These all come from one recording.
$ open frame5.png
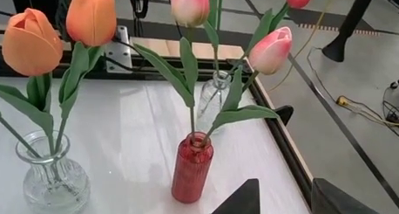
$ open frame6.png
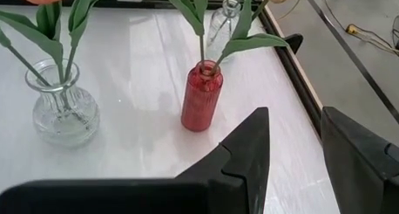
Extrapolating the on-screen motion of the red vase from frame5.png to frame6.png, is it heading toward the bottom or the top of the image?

the top

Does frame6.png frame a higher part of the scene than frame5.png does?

no

